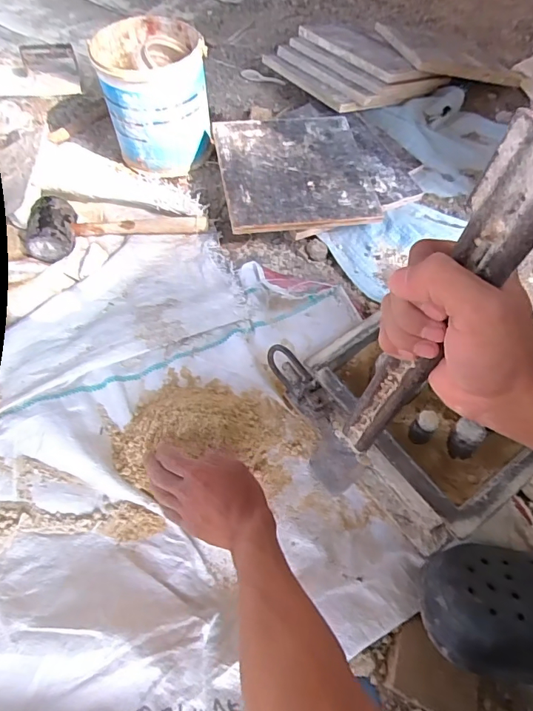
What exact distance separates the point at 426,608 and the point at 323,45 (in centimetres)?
97.1

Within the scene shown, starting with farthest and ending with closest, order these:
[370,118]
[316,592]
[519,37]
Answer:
1. [519,37]
2. [370,118]
3. [316,592]

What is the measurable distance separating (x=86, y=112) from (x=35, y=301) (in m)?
0.451

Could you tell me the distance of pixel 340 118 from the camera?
0.827 m

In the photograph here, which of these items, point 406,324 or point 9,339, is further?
point 9,339

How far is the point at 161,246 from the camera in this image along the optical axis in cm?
74.5

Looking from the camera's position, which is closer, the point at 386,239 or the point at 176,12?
the point at 386,239

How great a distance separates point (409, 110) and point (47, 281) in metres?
0.749

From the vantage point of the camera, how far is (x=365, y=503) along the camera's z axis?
0.559 metres

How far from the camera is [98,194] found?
756 millimetres

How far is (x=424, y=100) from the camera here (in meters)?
0.904

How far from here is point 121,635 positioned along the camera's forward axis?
43.5 centimetres

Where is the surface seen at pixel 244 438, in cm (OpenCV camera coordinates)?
(-2.8, 10.6, 57.1)

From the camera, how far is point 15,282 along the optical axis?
699mm

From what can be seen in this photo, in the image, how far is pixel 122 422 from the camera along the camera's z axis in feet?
1.935

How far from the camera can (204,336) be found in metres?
0.668

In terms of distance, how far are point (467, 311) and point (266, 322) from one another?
47.4 centimetres

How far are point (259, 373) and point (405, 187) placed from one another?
17.04 inches

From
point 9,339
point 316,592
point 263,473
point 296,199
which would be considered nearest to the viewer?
point 316,592

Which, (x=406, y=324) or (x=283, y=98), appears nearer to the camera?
(x=406, y=324)

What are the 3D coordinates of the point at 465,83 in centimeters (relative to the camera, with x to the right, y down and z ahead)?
(40.6, -55.5, 92.1)

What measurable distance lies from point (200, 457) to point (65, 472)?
6.82 inches

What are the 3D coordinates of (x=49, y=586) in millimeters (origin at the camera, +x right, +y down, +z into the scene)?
(-235, 251, 485)
